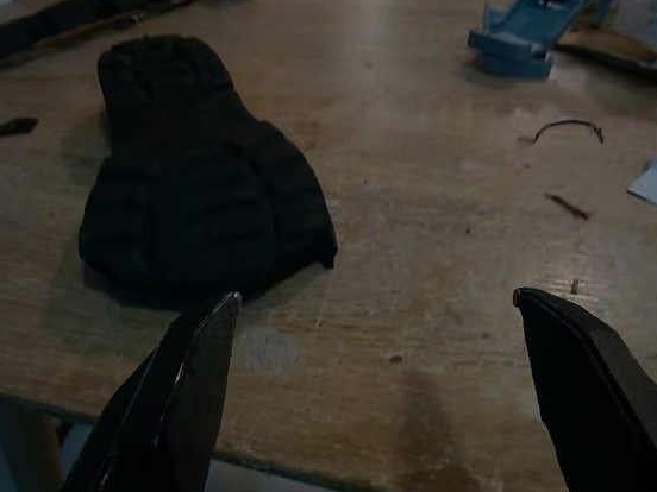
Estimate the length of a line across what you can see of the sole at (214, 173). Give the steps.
Physical size ≈ 9.6 cm
Opposite edges: (103, 161), (321, 185)
Apparent size = √((321 - 103)² + (185 - 161)²) = 219 px
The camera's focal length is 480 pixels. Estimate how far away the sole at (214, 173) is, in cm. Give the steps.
Distance = focal length × physical size / apparent size = 480 × 9.6 / 219 = 21.0 cm
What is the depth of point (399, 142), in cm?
28.0
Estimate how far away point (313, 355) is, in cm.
17.0
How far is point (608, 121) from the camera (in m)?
0.293
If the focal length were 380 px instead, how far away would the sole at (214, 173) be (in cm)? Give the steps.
Distance = focal length × physical size / apparent size = 380 × 9.6 / 219 = 16.7 cm
